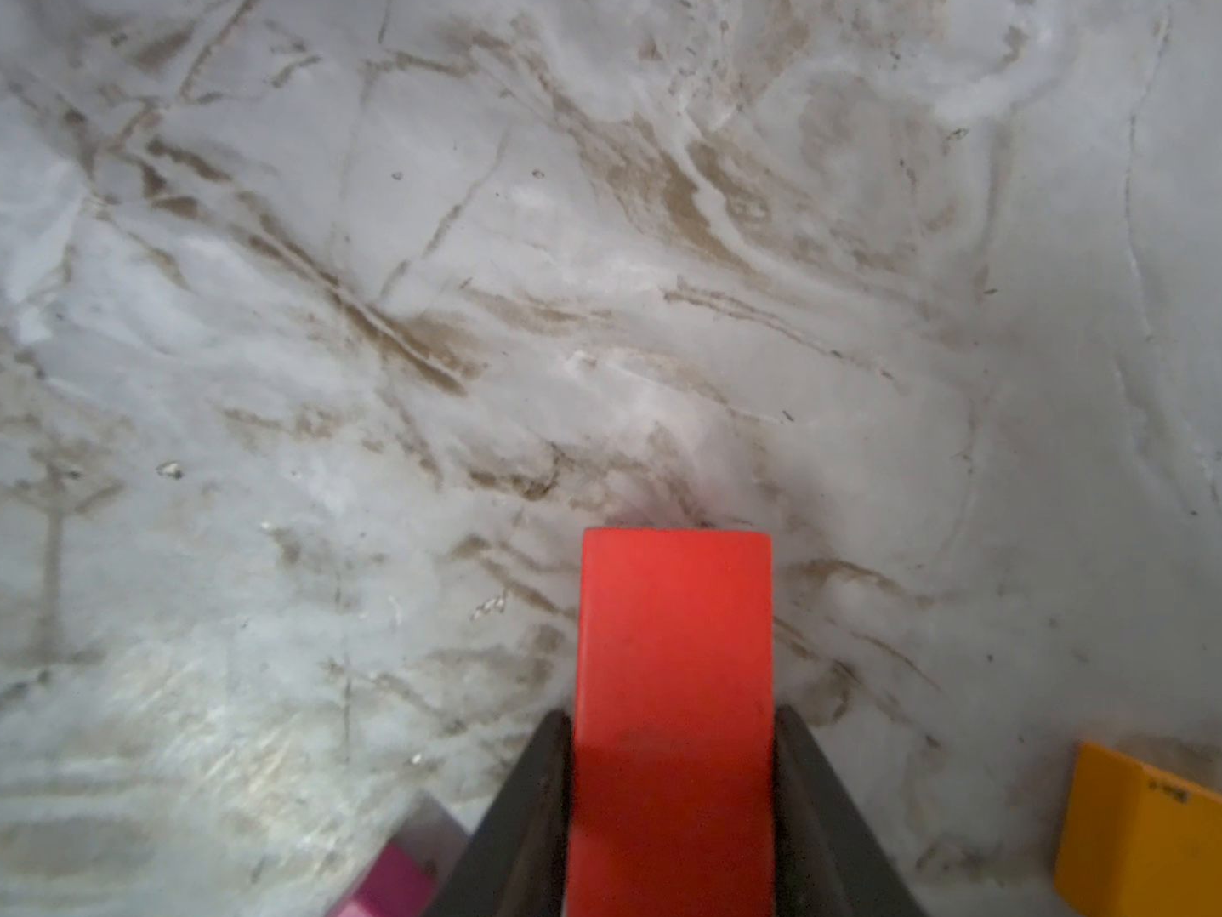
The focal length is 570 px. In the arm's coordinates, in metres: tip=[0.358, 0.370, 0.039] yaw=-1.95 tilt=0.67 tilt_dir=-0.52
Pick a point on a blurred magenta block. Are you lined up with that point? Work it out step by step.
Blurred magenta block: pixel (389, 889)
Spot straight below the gripper: (664, 742)
Gap right in the picture ~ -0.045 m
Gap up in the picture ~ -0.022 m
Picture right, in the arm's axes = (cos(yaw), sin(yaw)) = (cos(-1.95), sin(-1.95)) = (-0.370, -0.929)
Picture up, in the arm's axes = (-sin(yaw), cos(yaw)) = (0.929, -0.370)
Move = gap right * picture right + gap up * picture up = -0.045 * (-0.370, -0.929) + (-0.022) * (0.929, -0.370) = (-0.004, 0.050) m
Target = tip + move = (0.358, 0.370) + (-0.004, 0.050) = (0.354, 0.420) m
Distance to move = sqrt((-0.004)**2 + 0.050**2) = 0.050 m
Lined up (within 0.02 m)? 0.050 >= 0.02, so no
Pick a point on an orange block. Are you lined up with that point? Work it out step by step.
Orange block: pixel (1209, 845)
Spot straight below the gripper: (664, 742)
Gap right in the picture ~ 0.107 m
Gap up in the picture ~ -0.024 m
Picture right, in the arm's axes = (cos(yaw), sin(yaw)) = (cos(-1.95), sin(-1.95)) = (-0.370, -0.929)
Picture up, in the arm's axes = (-sin(yaw), cos(yaw)) = (0.929, -0.370)
Move = gap right * picture right + gap up * picture up = 0.107 * (-0.370, -0.929) + (-0.024) * (0.929, -0.370) = (-0.062, -0.091) m
Target = tip + move = (0.358, 0.370) + (-0.062, -0.091) = (0.296, 0.279) m
Distance to move = sqrt((-0.062)**2 + (-0.091)**2) = 0.110 m
Lined up (within 0.02 m)? 0.110 >= 0.02, so no
